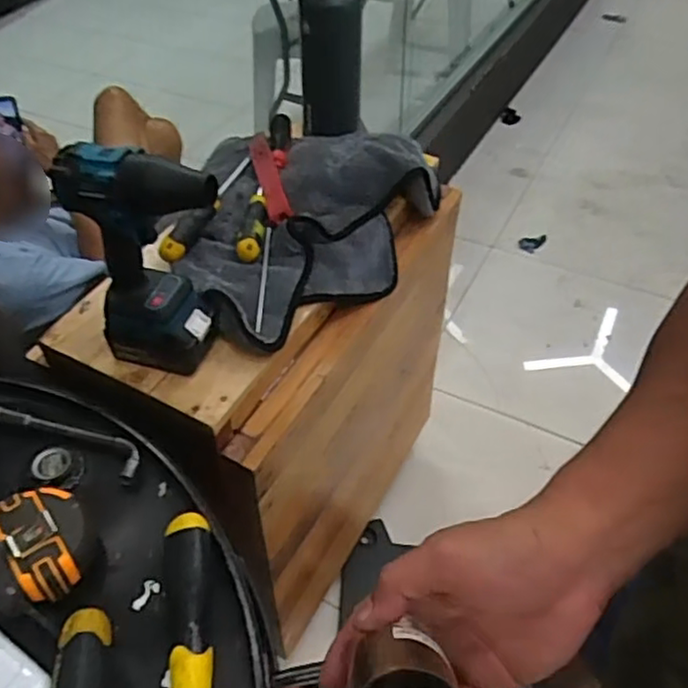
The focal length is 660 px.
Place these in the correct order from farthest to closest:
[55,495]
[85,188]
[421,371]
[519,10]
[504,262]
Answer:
[519,10], [504,262], [421,371], [85,188], [55,495]

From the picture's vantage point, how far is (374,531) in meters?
1.399

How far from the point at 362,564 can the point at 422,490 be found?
9.24 inches

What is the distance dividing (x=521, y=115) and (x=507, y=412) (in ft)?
4.653

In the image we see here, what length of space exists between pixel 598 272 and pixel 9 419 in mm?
1851

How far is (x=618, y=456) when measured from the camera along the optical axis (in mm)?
351

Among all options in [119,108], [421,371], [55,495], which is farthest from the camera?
[119,108]

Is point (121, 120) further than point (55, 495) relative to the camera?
Yes

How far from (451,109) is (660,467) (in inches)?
76.13

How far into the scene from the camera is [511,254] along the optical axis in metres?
2.034

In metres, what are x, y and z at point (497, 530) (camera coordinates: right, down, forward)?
(0.078, 0.094, 0.337)

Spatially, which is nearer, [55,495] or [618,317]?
[55,495]

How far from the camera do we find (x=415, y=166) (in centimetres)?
90.0

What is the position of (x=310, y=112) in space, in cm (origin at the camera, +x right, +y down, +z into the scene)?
(-5.1, -35.7, 101.6)

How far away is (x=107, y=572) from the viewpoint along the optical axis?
17.47 inches

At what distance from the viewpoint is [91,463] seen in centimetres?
50.8

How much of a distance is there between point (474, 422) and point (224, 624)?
4.139 feet

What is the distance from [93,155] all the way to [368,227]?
42.1 cm

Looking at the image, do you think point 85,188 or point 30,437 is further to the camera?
point 85,188

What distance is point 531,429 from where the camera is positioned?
160.5 centimetres

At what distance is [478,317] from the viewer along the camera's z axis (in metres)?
1.861

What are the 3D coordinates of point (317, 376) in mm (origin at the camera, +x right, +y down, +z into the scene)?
(-32, 39, 806)

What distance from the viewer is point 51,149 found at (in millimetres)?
1391
